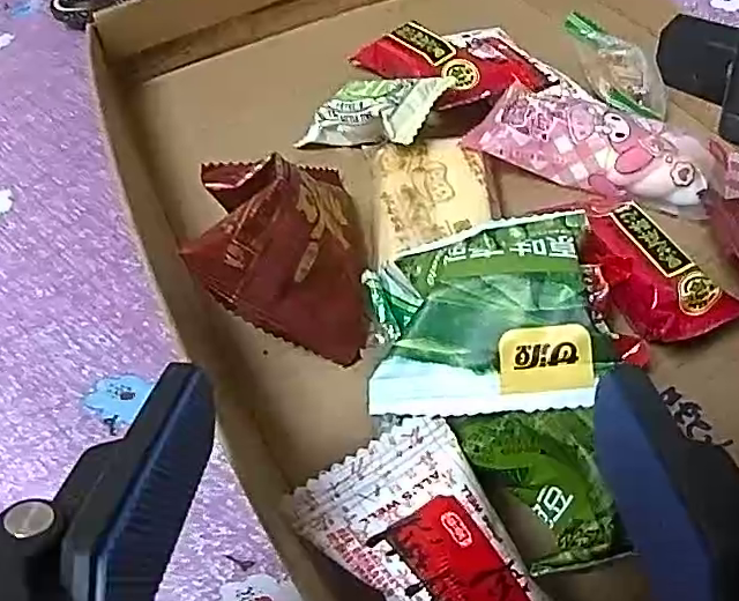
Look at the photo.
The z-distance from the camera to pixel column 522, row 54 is 263 millimetres.
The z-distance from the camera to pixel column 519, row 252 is 151 millimetres.
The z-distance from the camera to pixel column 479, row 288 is 150 millimetres.
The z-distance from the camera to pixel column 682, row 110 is 254 millimetres.
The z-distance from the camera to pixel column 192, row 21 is 290 millimetres.
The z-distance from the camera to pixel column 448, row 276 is 152 millimetres.
